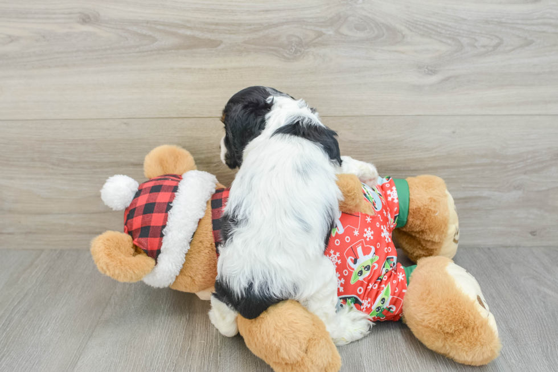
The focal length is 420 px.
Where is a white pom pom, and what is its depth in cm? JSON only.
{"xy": [119, 191], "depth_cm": 54.6}
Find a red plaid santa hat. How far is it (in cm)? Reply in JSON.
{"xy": [161, 216], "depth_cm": 52.0}
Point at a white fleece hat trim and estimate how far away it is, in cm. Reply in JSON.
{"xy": [181, 226], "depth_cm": 52.0}
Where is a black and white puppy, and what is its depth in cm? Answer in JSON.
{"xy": [280, 212], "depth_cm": 44.2}
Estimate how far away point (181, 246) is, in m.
0.523
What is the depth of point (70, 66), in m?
0.623
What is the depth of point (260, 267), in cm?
44.1
